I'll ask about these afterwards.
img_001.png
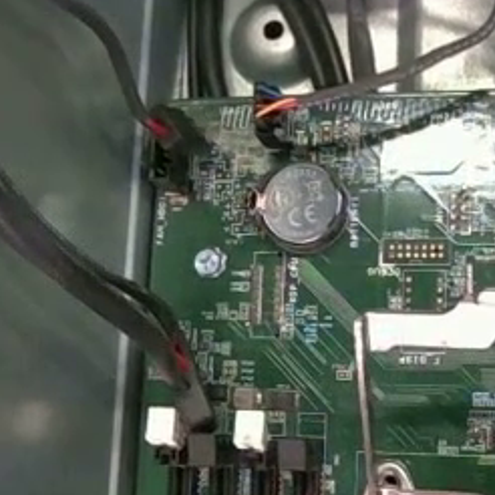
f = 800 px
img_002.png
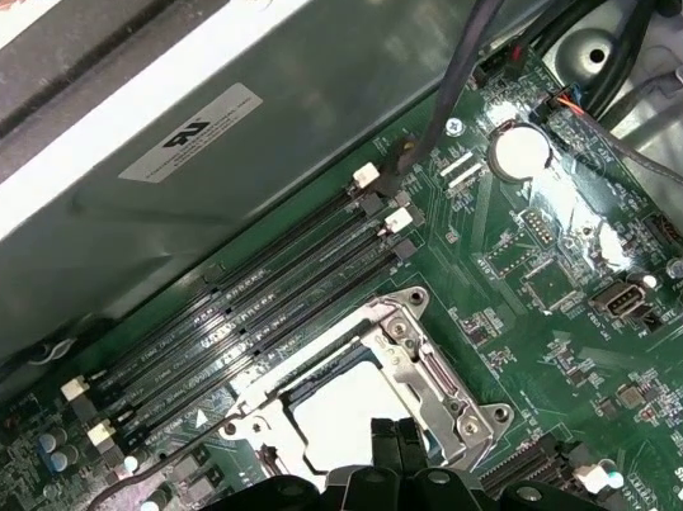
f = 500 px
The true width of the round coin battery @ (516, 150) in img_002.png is 2.4 cm.
